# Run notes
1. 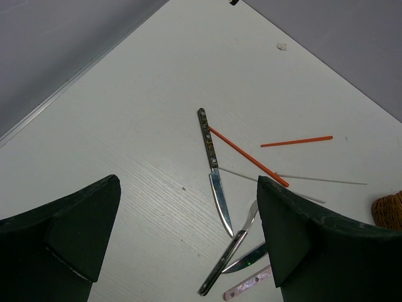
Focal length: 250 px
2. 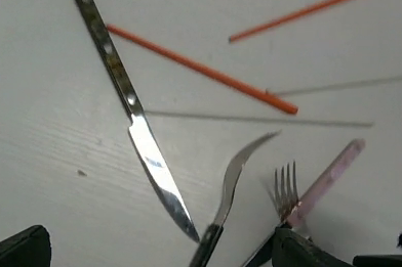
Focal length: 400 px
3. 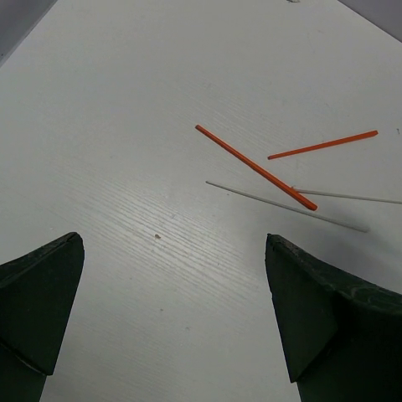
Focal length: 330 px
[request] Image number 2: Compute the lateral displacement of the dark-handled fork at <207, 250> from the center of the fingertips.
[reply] 3.3 cm to the right
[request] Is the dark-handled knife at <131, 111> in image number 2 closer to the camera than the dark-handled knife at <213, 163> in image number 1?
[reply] yes
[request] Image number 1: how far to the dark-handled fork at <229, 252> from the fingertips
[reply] 28.4 cm
